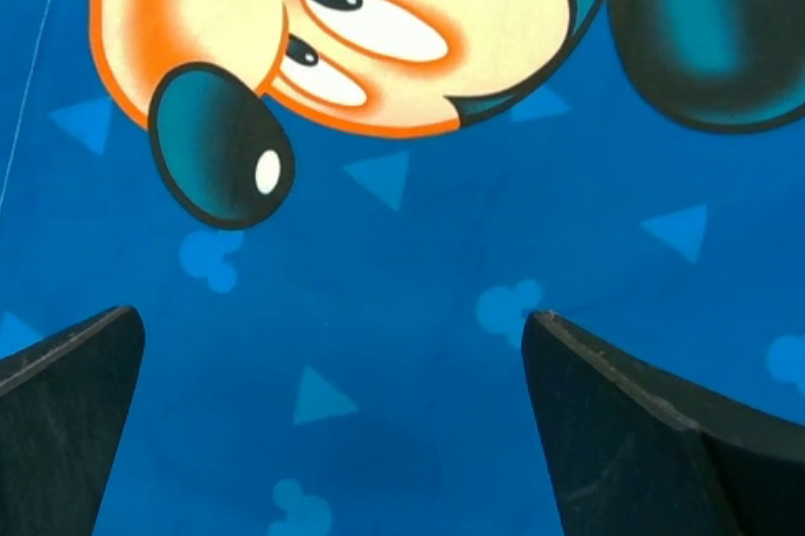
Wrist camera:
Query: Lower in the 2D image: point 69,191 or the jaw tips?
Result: the jaw tips
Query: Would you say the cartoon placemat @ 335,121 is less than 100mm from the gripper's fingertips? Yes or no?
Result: no
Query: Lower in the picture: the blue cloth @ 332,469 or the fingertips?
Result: the blue cloth @ 332,469
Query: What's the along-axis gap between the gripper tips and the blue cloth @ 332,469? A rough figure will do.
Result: 4cm
